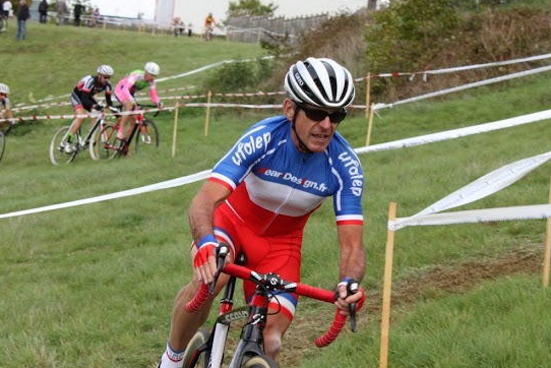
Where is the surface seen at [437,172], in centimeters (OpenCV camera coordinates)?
(224, -16, 1236)

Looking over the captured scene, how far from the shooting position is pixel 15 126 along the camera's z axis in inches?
1042

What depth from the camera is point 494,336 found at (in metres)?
5.69

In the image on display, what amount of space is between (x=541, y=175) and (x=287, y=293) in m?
7.97

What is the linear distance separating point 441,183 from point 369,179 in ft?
5.03

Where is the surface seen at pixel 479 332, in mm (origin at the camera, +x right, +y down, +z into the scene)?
(1338, 977, 5893)

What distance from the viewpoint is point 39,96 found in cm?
3325

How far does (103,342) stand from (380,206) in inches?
174

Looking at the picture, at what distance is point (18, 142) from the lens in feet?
79.4

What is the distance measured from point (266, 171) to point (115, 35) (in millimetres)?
45495

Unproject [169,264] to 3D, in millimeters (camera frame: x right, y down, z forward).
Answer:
(-1133, 862, 9587)

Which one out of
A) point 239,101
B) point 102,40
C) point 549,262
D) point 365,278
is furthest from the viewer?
point 102,40

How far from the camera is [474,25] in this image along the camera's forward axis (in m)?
22.2

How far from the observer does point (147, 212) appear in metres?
12.8

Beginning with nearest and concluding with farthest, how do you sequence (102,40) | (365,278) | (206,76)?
1. (365,278)
2. (206,76)
3. (102,40)

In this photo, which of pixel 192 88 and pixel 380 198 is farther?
pixel 192 88

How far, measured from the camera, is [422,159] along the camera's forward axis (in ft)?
45.8

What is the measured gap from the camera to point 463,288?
24.1 feet

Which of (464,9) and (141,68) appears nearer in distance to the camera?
(464,9)

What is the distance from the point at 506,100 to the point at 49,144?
1171 centimetres

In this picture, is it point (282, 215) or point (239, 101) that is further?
point (239, 101)

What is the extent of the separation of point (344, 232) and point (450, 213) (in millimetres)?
1085

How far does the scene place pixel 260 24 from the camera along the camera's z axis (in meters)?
54.5
